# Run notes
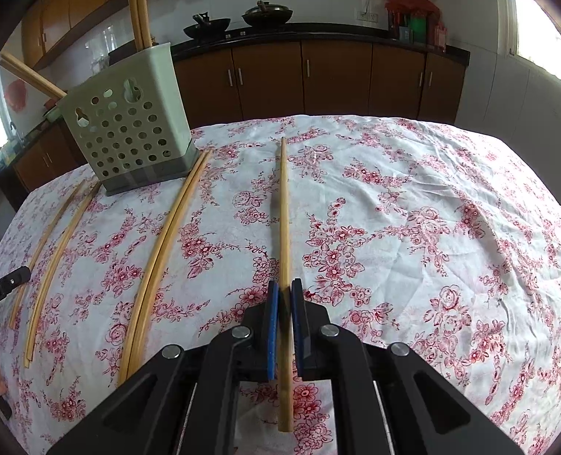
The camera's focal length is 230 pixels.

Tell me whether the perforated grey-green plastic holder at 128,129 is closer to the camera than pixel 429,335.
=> no
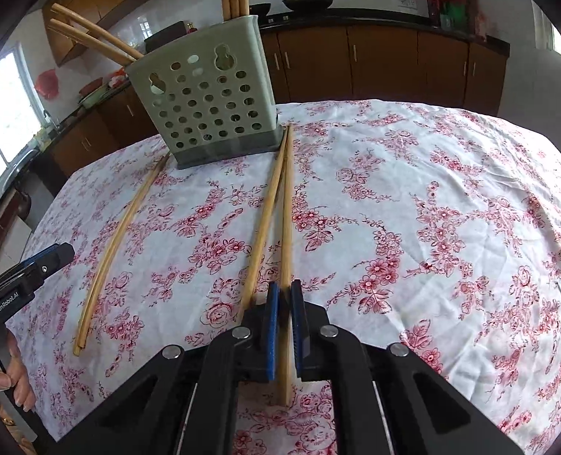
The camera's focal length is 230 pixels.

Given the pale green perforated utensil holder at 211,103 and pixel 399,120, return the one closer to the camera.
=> the pale green perforated utensil holder at 211,103
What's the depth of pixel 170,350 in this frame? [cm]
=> 6.5 cm
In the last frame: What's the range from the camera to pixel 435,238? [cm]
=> 13.2 cm
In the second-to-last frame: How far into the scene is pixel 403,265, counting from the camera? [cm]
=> 13.5 cm
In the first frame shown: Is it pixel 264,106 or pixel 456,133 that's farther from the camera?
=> pixel 264,106
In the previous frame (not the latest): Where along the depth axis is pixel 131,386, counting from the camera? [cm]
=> 4.6 cm
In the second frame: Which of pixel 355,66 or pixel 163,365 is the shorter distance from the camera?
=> pixel 163,365
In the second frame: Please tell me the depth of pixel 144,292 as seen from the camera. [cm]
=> 15.0 cm
